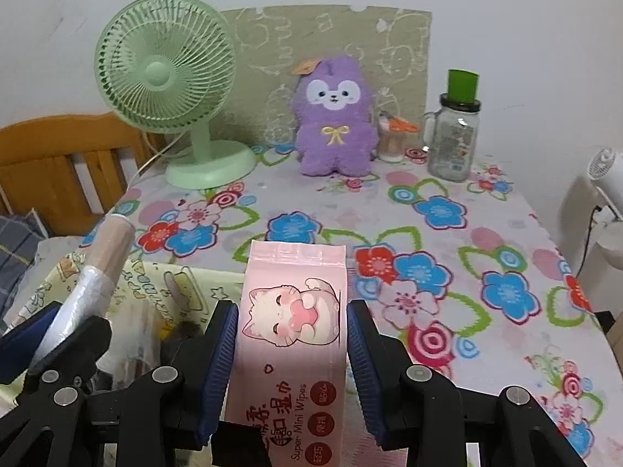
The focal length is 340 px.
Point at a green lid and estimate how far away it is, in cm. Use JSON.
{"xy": [461, 83], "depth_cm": 44.5}
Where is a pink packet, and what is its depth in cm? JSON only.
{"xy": [291, 340], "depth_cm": 11.1}
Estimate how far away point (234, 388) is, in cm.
10.3
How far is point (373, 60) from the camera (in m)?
0.567
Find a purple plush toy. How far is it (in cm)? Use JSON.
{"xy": [337, 137], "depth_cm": 52.7}
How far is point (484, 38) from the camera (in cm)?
49.8
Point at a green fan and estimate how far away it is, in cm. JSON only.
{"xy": [167, 53], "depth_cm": 38.5}
